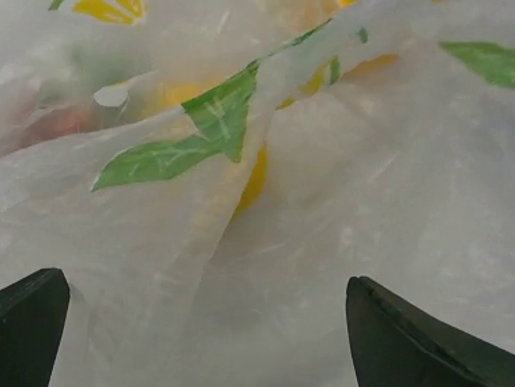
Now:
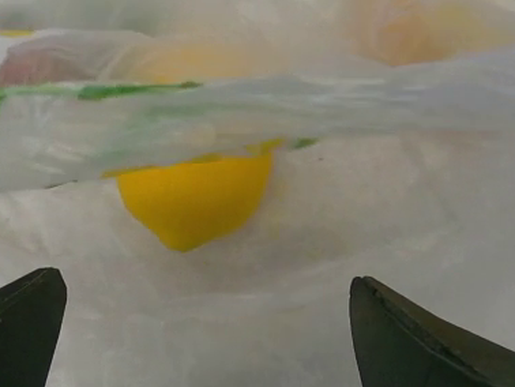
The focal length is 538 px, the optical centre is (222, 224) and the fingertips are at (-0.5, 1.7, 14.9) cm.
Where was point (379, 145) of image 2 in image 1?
[331, 109]
